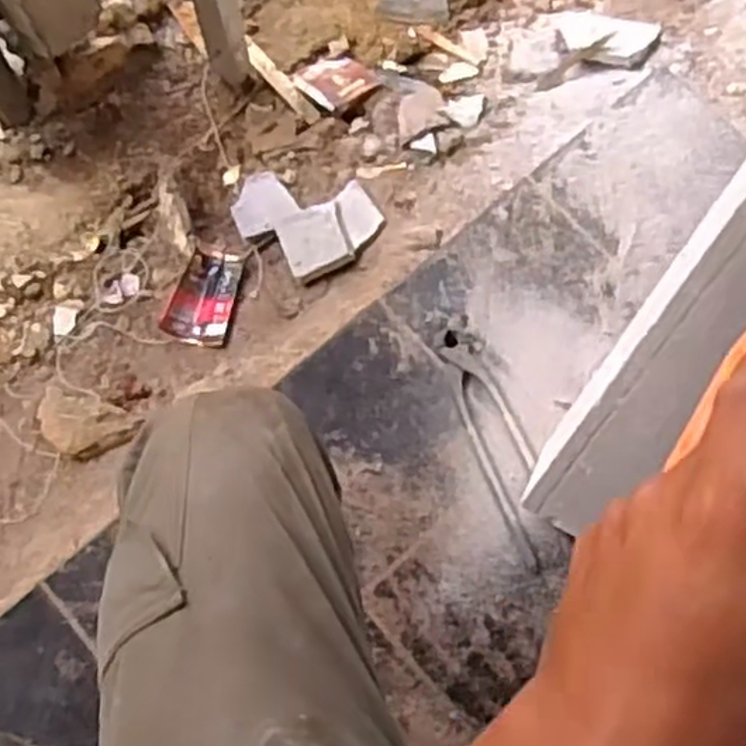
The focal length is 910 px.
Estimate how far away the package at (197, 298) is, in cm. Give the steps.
Edge pixels: (215, 251), (191, 344)
True size ≈ 10.4 cm
Apparent size = √((215 − 191)² + (344 − 251)²) = 96 px
Depth = focal length × true size ÷ apparent size = 910 × 10.4 ÷ 96 = 98.6 cm
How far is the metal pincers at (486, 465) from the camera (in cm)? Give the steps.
Edge pixels: (447, 328), (539, 573)
True size ≈ 23.9 cm
Apparent size = √((539 − 447)² + (573 − 328)²) = 262 px
Depth = focal length × true size ÷ apparent size = 910 × 23.9 ÷ 262 = 83.0 cm
